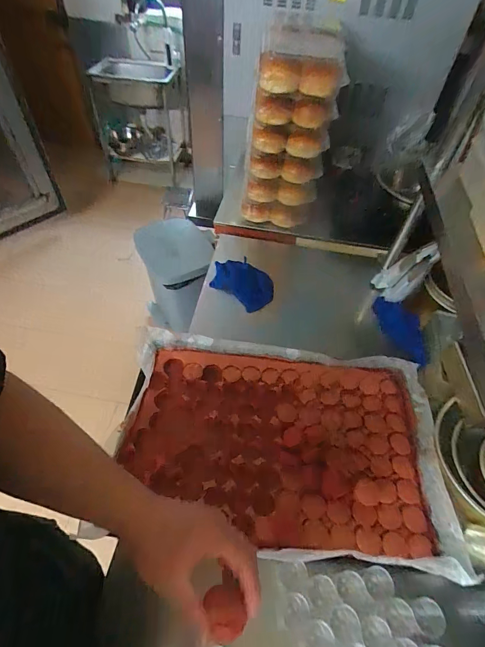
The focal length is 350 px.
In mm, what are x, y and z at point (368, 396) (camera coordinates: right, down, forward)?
(273, 158, 748)

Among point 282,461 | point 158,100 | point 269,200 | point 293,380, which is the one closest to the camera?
point 282,461

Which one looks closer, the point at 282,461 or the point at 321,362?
the point at 282,461

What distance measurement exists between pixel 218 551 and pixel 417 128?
1.44 metres

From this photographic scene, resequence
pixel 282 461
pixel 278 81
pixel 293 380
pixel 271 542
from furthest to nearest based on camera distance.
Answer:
pixel 278 81
pixel 293 380
pixel 282 461
pixel 271 542

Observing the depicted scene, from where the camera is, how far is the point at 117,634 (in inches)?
18.43

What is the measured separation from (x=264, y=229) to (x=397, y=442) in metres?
0.74

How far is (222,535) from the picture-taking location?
0.35 metres

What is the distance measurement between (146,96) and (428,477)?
2.35 metres

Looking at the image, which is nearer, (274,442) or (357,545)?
(357,545)

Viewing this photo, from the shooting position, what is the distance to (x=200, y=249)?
1532 mm

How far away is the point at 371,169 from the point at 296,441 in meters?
0.87

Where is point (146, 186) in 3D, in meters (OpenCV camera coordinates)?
(-0.636, -0.907, 2.293)

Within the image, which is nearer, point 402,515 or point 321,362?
point 402,515

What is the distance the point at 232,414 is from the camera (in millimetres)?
718

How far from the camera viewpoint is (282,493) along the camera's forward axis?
630mm

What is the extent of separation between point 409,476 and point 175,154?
231.3 centimetres

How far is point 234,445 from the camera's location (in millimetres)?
681

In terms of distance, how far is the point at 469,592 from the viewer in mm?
573

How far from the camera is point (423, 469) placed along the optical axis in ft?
2.15

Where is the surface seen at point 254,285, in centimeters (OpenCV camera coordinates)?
(3.4, -10.6, 95.2)

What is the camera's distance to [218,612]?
1.036ft

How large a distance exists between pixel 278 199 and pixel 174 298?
3.024 ft
